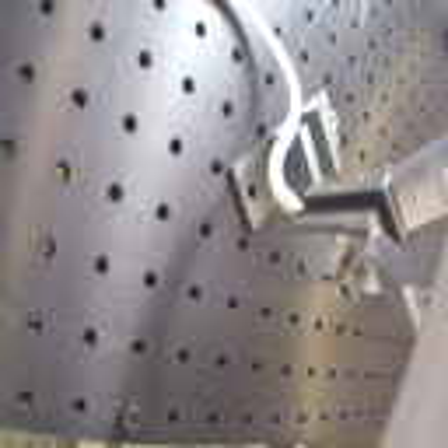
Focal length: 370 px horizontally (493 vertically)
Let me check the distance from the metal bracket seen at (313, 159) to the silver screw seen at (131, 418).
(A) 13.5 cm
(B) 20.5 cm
(A) 13.5 cm
